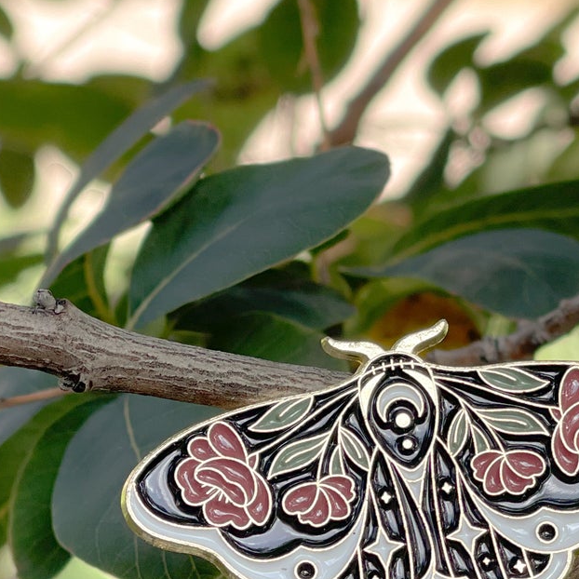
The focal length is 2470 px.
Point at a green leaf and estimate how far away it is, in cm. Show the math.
Pixel: (249, 225)
Edge pixels: (130, 286), (383, 156)
Apparent size = sqrt((383 - 130)^2 + (286 - 156)^2) = 284 px
Actual size: about 2.9 cm
Distance = focal length * actual size / apparent size = 2470 * 2.9 / 284 = 25.2 cm
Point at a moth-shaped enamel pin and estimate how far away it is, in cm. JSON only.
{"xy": [409, 483], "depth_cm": 22.4}
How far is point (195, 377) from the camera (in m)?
0.221
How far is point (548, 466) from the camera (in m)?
0.221
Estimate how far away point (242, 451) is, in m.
0.221
